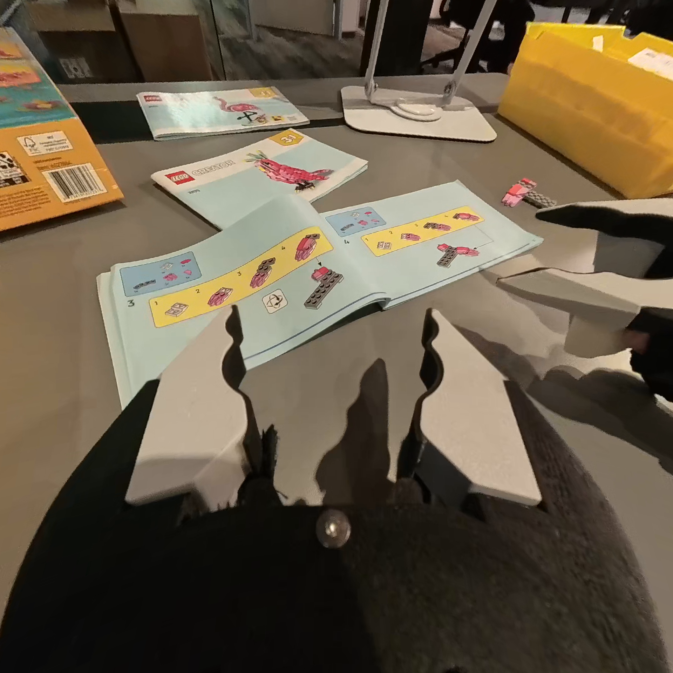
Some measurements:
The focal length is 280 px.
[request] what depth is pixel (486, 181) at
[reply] About 34.8 cm
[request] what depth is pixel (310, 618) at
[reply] About 4.1 cm
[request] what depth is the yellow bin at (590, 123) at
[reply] About 36.4 cm
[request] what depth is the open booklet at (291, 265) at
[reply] About 21.6 cm
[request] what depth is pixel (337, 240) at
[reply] About 22.6 cm
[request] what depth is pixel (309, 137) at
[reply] About 36.2 cm
